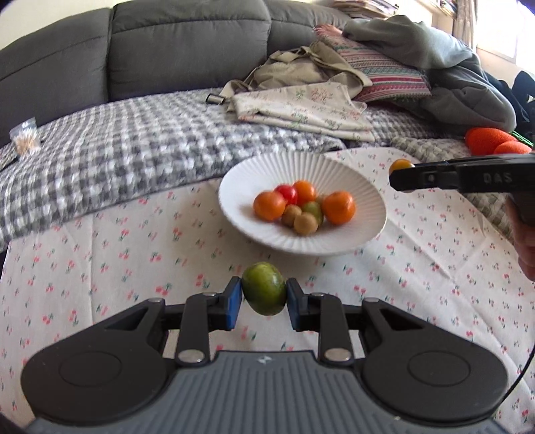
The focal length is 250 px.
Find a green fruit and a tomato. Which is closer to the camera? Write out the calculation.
Green fruit: pixel (264, 288), depth ≈ 13.4 cm
Tomato: pixel (400, 165), depth ≈ 17.7 cm
Depths: 13.4 < 17.7
Closer to the camera: green fruit
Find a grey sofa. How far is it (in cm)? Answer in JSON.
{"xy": [167, 49], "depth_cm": 61.5}
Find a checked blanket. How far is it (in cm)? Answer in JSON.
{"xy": [117, 149], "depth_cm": 33.9}
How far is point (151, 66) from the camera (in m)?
0.620
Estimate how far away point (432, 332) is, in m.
0.061
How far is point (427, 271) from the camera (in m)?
0.261
